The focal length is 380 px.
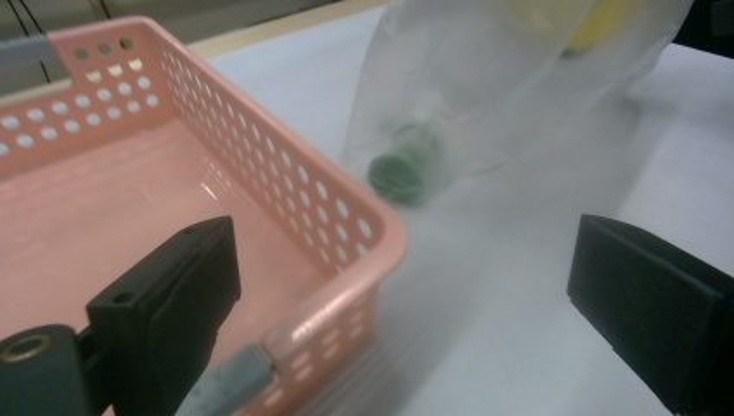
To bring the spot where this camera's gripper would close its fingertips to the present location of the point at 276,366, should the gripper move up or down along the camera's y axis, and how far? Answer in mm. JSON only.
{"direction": "down", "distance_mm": 38}

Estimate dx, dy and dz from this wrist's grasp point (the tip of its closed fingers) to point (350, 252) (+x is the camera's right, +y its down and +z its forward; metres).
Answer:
(-0.018, 0.013, 0.065)

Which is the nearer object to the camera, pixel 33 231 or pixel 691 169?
pixel 33 231

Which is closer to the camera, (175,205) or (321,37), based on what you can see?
(175,205)

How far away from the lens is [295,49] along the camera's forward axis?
425 millimetres

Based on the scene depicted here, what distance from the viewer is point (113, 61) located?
28.2cm

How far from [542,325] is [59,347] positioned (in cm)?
21.2

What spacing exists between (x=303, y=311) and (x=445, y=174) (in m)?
0.188

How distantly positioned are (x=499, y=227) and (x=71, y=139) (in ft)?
1.071

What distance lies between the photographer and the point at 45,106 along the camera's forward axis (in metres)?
0.270

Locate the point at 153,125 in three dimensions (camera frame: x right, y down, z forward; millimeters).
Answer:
(-183, -71, 319)

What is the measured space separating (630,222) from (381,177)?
17.4cm

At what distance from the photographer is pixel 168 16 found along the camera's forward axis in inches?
53.31

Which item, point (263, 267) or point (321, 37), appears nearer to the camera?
point (263, 267)

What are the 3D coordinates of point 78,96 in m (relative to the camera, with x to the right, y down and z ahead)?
(-0.216, -0.084, 0.278)

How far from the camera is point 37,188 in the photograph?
0.880ft

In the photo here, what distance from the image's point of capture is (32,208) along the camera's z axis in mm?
255

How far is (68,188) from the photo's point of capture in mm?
269

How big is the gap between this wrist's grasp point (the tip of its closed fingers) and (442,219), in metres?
0.147

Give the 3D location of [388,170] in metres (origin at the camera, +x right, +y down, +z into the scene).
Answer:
(0.015, -0.027, 0.266)

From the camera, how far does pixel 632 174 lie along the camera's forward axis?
289 mm

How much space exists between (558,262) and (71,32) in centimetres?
36.5

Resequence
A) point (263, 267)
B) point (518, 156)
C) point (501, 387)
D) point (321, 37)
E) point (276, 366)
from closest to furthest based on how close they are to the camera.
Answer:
point (276, 366) → point (501, 387) → point (263, 267) → point (518, 156) → point (321, 37)

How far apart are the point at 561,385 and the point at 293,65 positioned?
0.369 meters

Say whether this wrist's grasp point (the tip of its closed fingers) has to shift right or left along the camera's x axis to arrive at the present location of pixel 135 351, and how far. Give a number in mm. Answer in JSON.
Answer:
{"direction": "left", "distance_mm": 47}

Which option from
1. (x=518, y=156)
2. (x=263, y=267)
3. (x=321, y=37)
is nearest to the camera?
(x=263, y=267)

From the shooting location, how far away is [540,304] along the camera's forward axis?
21.4 centimetres
